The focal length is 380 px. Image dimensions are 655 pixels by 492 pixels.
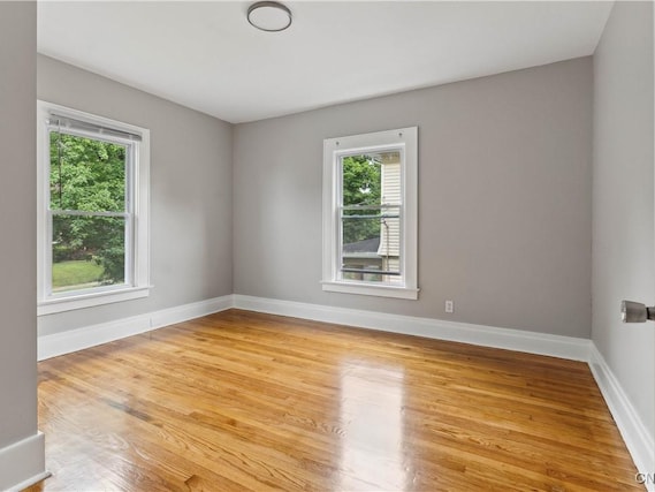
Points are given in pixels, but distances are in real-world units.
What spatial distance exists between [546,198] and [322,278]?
2.38 metres

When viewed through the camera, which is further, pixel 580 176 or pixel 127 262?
pixel 127 262

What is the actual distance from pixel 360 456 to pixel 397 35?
2774mm

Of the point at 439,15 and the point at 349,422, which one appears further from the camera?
the point at 439,15

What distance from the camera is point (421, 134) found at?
3.89 meters

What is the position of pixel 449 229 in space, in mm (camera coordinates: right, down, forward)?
(1191, -158, 3774)

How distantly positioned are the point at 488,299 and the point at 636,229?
67.2 inches

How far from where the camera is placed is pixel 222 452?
1.82 meters

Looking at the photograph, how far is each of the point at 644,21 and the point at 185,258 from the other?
428 centimetres

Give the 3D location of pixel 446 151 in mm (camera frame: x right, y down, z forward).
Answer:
(1155, -923, 3765)

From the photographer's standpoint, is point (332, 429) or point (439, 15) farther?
point (439, 15)

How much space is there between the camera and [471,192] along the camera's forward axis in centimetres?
366

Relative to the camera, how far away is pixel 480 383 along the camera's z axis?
2735 mm

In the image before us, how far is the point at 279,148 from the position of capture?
4.76 metres

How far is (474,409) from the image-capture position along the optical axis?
2.33 m

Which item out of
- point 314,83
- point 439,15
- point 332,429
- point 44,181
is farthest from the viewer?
point 314,83

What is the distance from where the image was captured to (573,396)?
8.29 feet

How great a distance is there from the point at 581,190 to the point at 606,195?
21.4 inches

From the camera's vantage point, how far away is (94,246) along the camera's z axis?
3.56 meters

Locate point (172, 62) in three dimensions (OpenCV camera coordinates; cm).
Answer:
(-135, -158, 324)

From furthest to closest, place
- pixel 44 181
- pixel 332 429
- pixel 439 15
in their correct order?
pixel 44 181, pixel 439 15, pixel 332 429

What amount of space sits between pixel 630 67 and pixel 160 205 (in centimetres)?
403

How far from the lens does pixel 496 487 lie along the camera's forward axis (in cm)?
162
